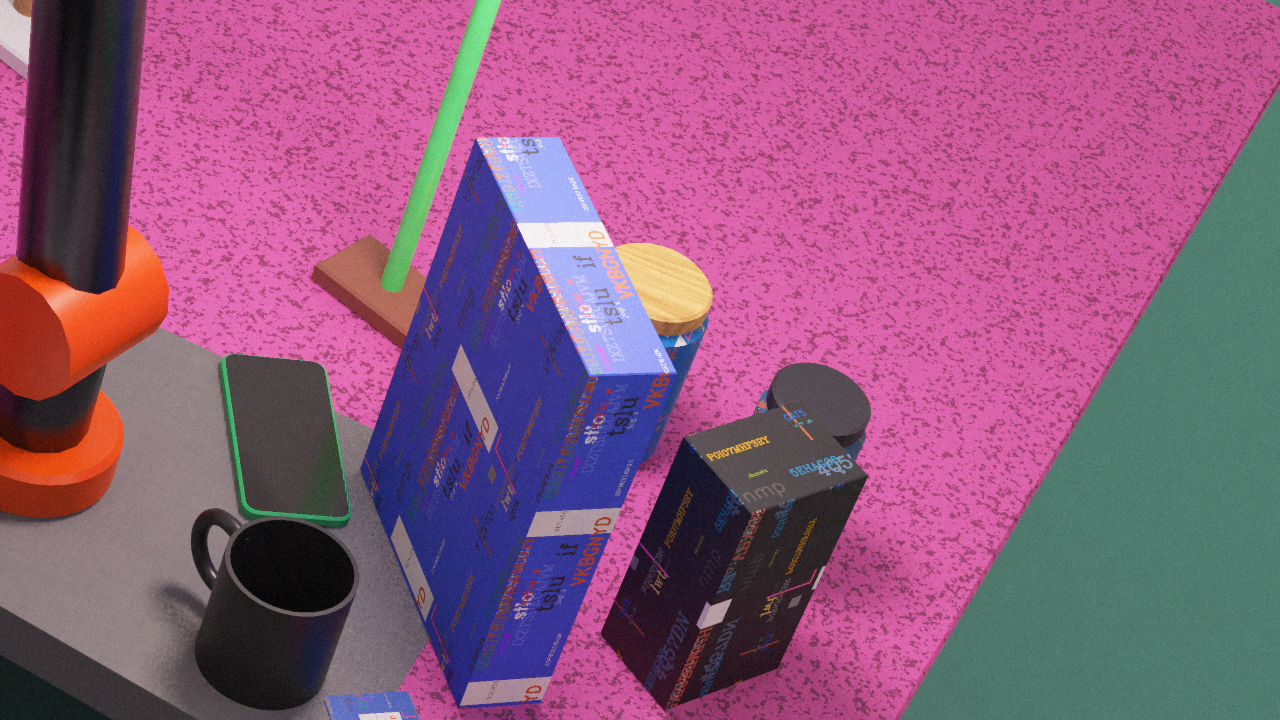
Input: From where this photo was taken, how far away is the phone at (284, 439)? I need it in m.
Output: 2.27 m.
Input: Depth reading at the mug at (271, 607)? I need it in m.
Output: 2.06 m.
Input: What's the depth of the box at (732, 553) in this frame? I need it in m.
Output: 2.13 m.
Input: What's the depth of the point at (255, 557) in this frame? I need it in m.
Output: 2.13 m.
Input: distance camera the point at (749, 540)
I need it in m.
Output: 2.12 m.
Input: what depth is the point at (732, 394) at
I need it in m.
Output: 2.45 m.
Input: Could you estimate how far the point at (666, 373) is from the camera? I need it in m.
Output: 2.01 m.
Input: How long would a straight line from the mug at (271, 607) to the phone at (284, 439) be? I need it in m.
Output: 0.23 m.
